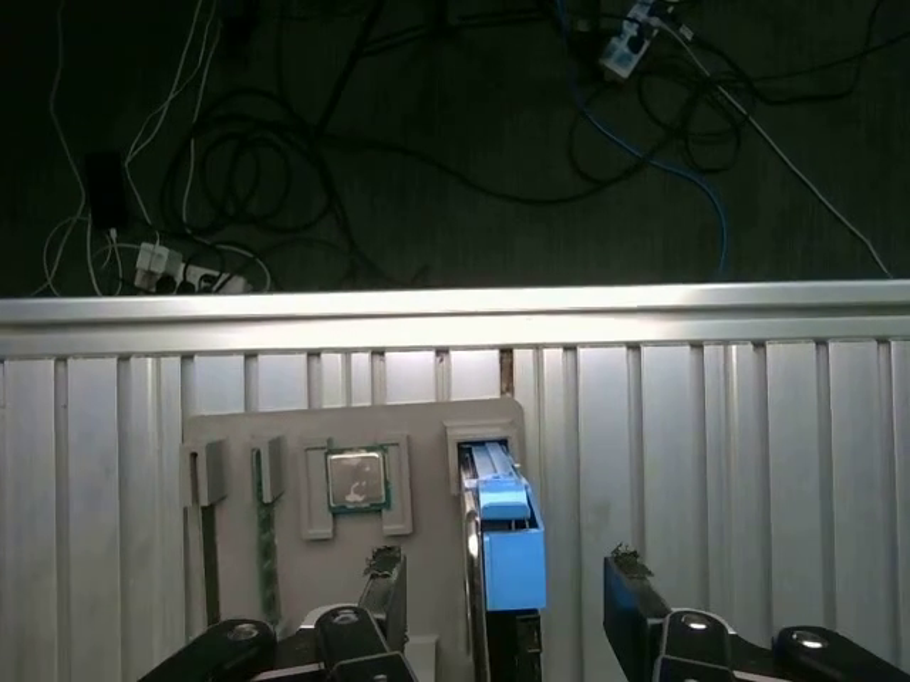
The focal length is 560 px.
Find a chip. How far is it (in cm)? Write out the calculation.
Location: (356, 480)
Edges: (355, 451), (360, 510)
Size in pixels = √((360 - 355)² + (510 - 451)²) = 59 px
Physical size ≈ 3.5 cm
Depth = focal length × physical size / size in pixels = 560 × 3.5 / 59 = 33.2 cm
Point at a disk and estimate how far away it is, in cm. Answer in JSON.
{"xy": [498, 492], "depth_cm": 19.0}
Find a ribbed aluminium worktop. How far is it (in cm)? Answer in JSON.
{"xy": [740, 468], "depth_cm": 34.7}
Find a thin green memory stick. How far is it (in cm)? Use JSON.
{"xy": [263, 526], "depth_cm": 31.9}
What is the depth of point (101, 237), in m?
1.188
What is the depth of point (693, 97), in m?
1.173
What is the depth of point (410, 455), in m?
0.336
